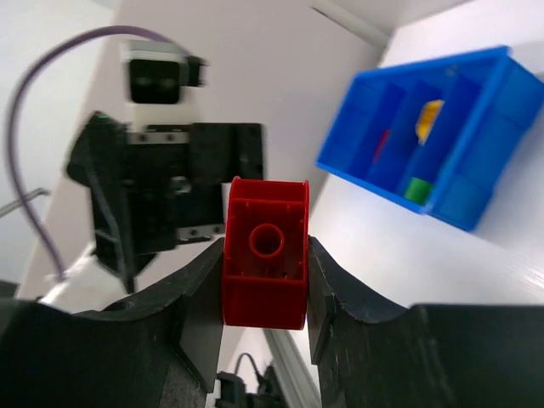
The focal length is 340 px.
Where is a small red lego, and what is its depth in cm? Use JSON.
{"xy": [265, 258], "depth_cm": 12.3}
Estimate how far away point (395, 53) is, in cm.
71.8
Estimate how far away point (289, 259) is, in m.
0.130
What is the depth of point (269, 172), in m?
0.807
